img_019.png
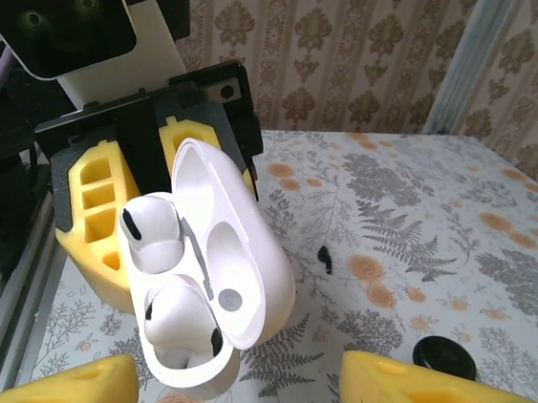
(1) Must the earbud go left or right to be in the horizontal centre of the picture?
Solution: right
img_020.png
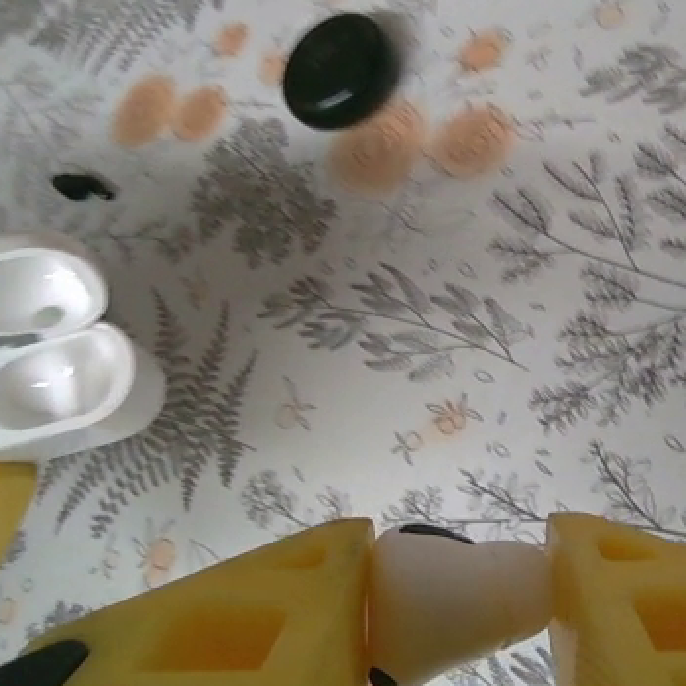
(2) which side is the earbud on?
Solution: right
